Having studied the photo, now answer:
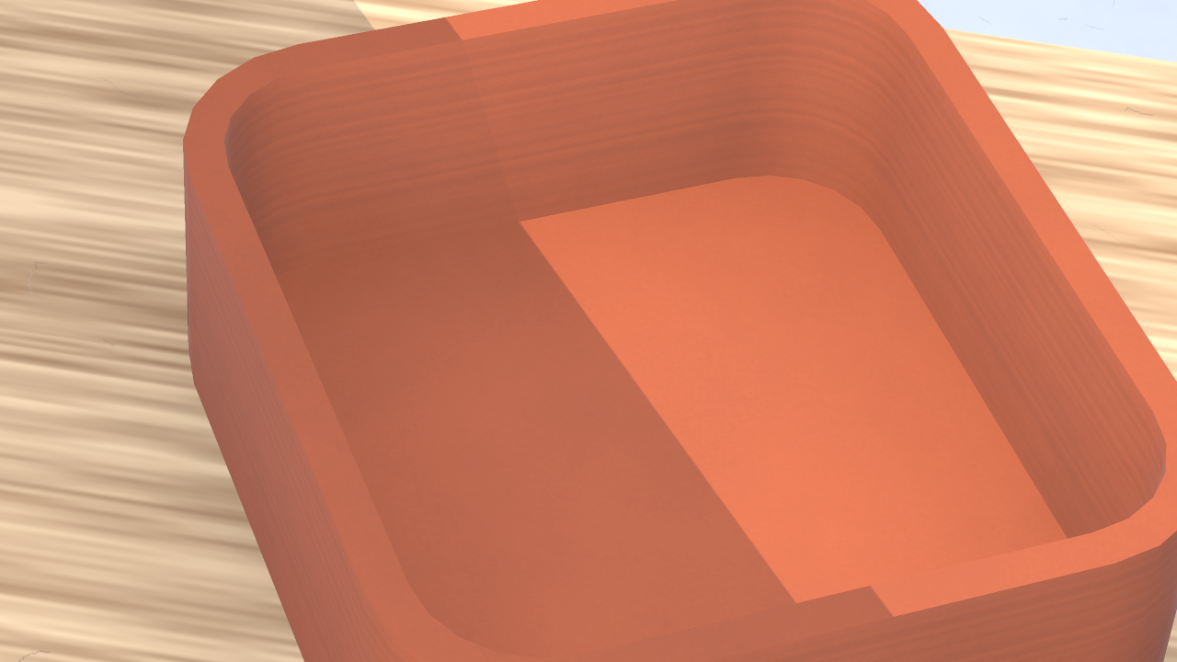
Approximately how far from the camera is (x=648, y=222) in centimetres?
61.4

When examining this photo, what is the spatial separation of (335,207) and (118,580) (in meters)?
0.08

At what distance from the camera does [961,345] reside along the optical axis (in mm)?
592

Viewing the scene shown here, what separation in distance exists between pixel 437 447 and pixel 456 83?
59 mm

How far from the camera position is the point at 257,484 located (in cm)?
55.1

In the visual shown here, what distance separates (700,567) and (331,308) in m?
0.08

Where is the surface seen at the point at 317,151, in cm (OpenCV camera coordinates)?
(-4.3, -2.9, 58.5)

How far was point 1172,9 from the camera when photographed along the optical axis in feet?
5.79

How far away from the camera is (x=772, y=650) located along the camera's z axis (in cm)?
49.3

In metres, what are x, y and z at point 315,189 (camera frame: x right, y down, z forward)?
(-0.044, -0.023, 0.591)

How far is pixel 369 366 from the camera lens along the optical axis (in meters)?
0.59

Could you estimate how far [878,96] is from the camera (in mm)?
602

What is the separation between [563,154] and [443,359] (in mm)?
43

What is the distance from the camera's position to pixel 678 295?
23.68 inches

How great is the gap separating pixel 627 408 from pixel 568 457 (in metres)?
0.01

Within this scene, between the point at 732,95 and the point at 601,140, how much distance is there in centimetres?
2.3

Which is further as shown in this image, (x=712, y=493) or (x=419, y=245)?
(x=419, y=245)

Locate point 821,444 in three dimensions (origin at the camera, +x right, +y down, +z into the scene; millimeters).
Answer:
(37, 18, 579)

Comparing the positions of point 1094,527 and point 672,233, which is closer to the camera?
point 1094,527

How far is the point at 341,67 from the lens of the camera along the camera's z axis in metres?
0.57

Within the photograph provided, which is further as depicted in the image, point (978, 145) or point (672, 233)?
point (672, 233)
